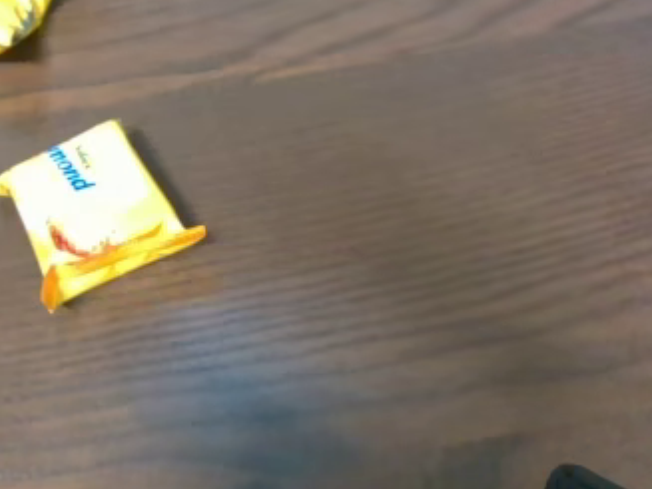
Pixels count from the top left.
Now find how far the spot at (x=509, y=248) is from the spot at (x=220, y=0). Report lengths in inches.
7.7 in
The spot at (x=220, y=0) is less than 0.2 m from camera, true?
no
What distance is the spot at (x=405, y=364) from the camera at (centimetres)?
21.8 cm
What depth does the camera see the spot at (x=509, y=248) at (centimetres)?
24.8 cm
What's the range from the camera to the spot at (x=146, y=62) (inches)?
12.0 in
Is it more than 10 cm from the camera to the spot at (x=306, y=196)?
yes
